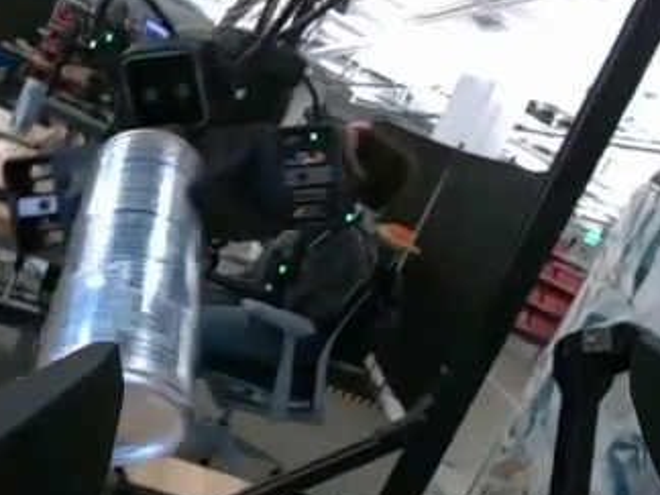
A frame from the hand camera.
(1) Depth estimate for the held can, please. Give it in centimeters. Tell me briefly.
Solution: The estimated depth of the held can from the camera is 22.7 centimetres.
(2) Which way should I jog the tool to line it up with the held can, left or right? Tell me briefly.
Solution: Relative to the gripper, the held can is on the left.
